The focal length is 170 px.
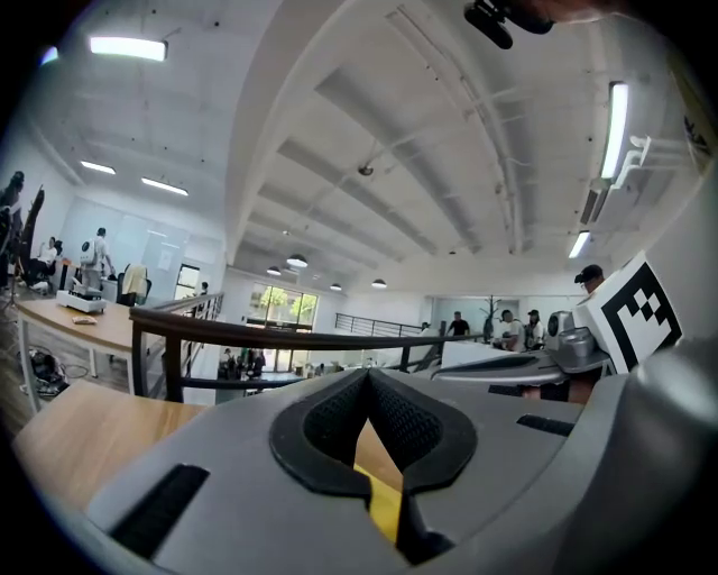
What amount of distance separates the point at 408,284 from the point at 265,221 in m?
5.193

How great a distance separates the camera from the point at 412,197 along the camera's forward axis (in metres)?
3.321

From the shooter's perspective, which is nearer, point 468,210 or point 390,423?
point 390,423

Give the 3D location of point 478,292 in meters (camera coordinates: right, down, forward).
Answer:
(3.515, 0.199, 4.520)

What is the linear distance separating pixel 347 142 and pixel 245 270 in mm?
5544

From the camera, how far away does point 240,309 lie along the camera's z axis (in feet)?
17.977

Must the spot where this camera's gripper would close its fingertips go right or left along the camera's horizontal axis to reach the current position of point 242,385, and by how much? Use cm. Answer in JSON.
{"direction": "left", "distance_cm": 47.1}

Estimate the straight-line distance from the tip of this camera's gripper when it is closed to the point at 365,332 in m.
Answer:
6.517

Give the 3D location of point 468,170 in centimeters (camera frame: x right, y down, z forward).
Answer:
(174.9, -190.3, 219.0)

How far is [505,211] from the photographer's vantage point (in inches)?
98.69

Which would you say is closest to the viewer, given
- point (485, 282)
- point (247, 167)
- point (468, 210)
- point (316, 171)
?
point (247, 167)

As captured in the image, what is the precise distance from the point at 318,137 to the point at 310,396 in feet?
10.778

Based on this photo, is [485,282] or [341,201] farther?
[485,282]

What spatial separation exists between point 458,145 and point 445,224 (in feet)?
7.745

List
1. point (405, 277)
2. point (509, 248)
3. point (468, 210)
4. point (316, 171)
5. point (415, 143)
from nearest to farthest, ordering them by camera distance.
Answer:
point (415, 143)
point (316, 171)
point (468, 210)
point (509, 248)
point (405, 277)

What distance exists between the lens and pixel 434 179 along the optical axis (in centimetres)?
263.1

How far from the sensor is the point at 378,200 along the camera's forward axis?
3.665 metres

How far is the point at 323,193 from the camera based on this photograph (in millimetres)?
3570

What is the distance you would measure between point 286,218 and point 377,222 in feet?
8.576

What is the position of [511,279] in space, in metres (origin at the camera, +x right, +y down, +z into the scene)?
(4.302, -0.199, 3.960)

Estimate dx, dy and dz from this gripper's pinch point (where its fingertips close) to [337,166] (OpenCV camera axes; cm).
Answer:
(-47.1, -230.0, 268.1)

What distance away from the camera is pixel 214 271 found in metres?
3.915

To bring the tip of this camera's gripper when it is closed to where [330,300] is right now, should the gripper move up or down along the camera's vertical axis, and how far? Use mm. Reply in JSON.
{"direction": "down", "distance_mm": 532}

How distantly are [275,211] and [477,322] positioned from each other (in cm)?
709.9

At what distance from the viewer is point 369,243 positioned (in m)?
5.440

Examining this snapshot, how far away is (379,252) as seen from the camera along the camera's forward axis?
226.44 inches
